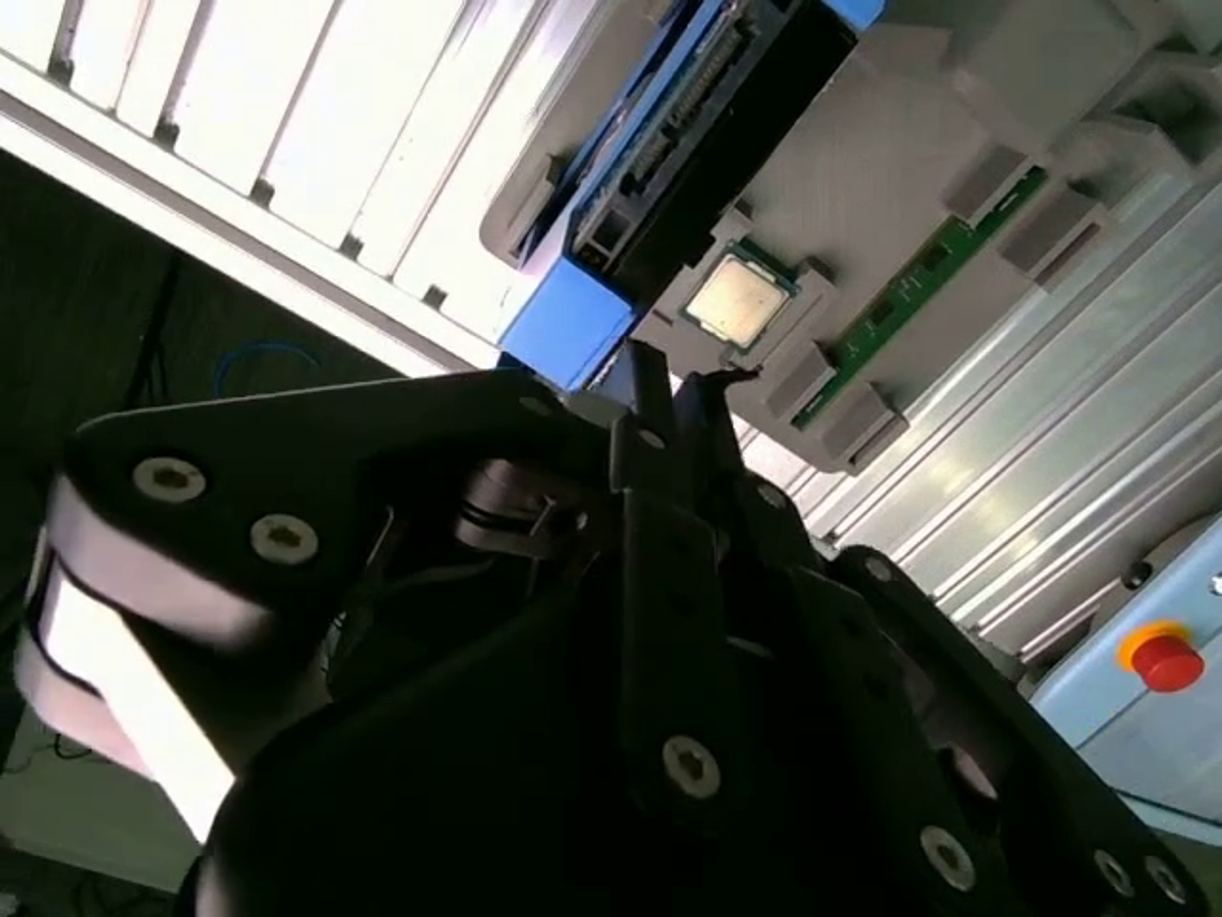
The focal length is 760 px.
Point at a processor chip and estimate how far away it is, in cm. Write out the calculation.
Pixel: (739, 297)
Opposite edges: (712, 335), (762, 268)
Span in pixels = √((762 - 712)² + (335 - 268)²) = 84 px
True span ≈ 3.4 cm
Distance = focal length · true span / span in pixels = 760 · 3.4 / 84 = 30.8 cm
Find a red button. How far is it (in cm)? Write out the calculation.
Pixel: (1169, 663)
Opposite edges: (1146, 684), (1187, 644)
Span in pixels = √((1187 - 1146)² + (684 - 644)²) = 57 px
True span ≈ 2.8 cm
Distance = focal length · true span / span in pixels = 760 · 2.8 / 57 = 37.3 cm
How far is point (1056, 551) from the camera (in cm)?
41.0
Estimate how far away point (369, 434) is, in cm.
9.2
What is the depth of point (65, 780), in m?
1.64
